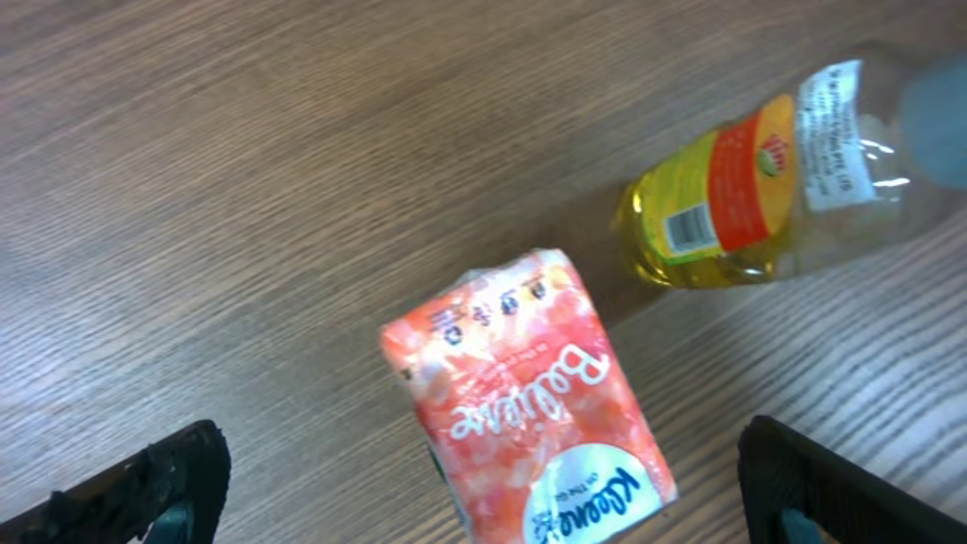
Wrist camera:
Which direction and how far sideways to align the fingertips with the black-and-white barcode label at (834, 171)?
89 millimeters to the right
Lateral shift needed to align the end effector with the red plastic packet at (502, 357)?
5 millimeters to the right
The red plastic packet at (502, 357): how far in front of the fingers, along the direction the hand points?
31 millimeters
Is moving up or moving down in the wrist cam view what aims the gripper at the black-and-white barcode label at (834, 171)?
up
